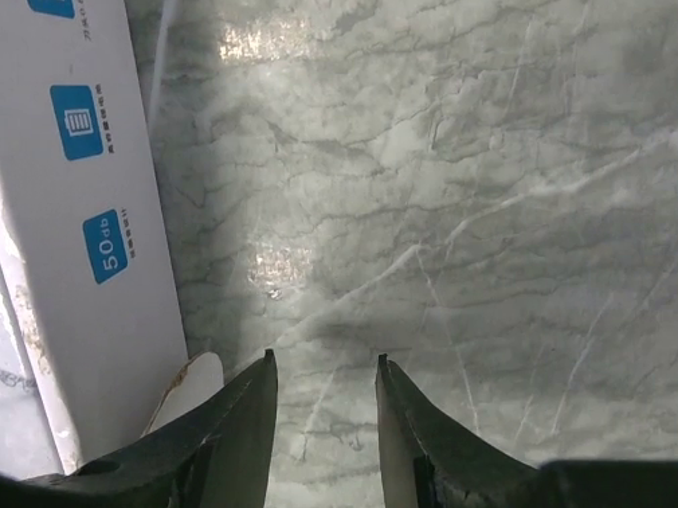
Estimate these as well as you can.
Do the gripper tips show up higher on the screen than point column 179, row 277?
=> no
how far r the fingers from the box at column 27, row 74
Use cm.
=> 9.7
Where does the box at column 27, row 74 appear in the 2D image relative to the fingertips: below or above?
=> above
